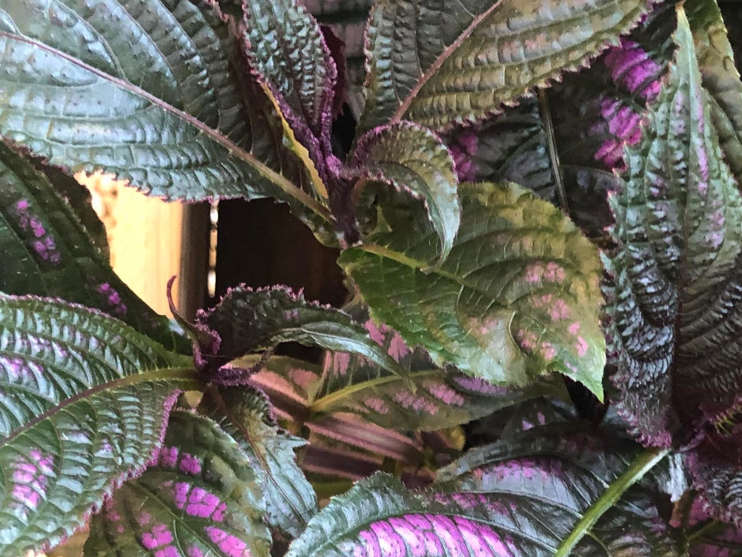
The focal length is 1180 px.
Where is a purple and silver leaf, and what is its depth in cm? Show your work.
Location: (686, 275)
Opposite edges: (679, 9), (692, 437)
Size in pixels = √((692 − 679)² + (437 − 9)²) = 428 px
Real size ≈ 13.1 cm
Distance from the camera = focal length × real size / size in pixels = 1180 × 13.1 / 428 = 36.1 cm
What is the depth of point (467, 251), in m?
0.36
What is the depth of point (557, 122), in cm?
41.3
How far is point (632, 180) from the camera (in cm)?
34.0
